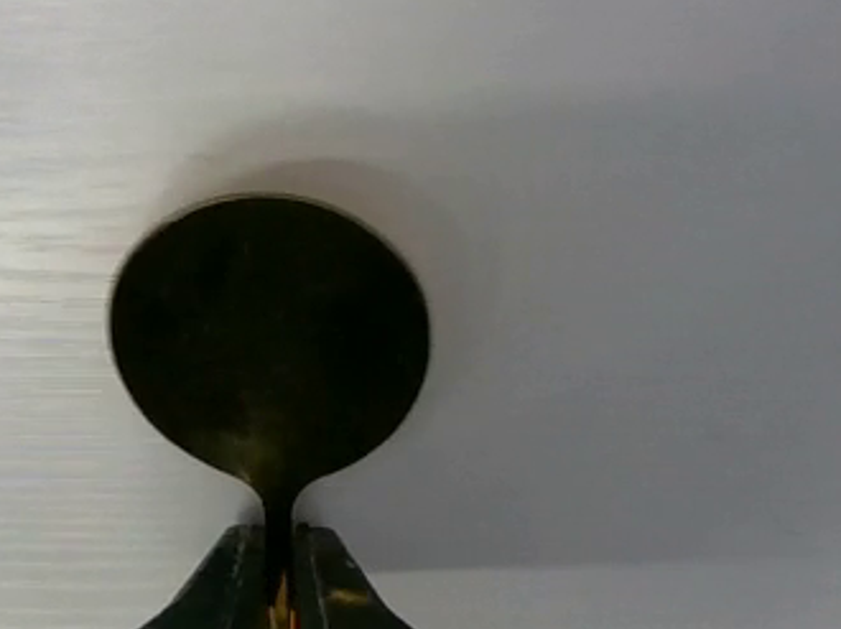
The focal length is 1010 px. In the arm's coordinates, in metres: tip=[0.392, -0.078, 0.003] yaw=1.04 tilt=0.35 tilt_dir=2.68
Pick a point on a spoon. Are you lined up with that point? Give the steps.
Spoon: pixel (268, 337)
Spot straight below the gripper: (276, 541)
Error right in the image ≈ 0.000 m
Error up in the image ≈ 0.037 m
Image right, in the arm's axes = (cos(yaw), sin(yaw)) = (cos(1.04), sin(1.04)) = (0.506, 0.862)
Image up, in the arm's axes = (-sin(yaw), cos(yaw)) = (-0.862, 0.506)
Move = error right × image right + error up × image up = 0.000 × (0.506, 0.862) + 0.037 × (-0.862, 0.506) = (-0.032, 0.019) m
New position = tip + move = (0.392, -0.078) + (-0.032, 0.019) = (0.360, -0.059) m
Length of the move = √((-0.032)² + 0.019²) = 0.037 m
Lined up (within 0.02 m)? 0.037 ≥ 0.02, so no
